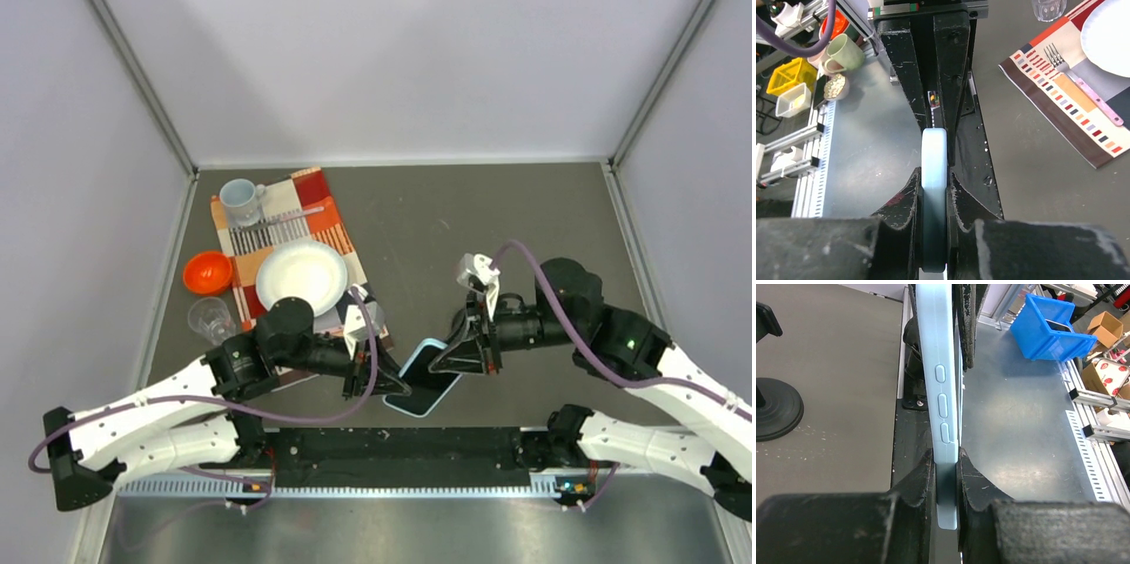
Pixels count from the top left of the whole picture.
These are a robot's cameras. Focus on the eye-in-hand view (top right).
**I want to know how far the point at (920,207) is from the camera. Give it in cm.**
8.4 centimetres

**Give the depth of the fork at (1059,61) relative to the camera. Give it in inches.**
18.7 inches

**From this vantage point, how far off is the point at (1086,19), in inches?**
17.4 inches

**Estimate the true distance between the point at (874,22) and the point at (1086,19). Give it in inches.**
18.6 inches

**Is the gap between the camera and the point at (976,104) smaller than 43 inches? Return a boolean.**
true

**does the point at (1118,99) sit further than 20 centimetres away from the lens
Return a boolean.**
true

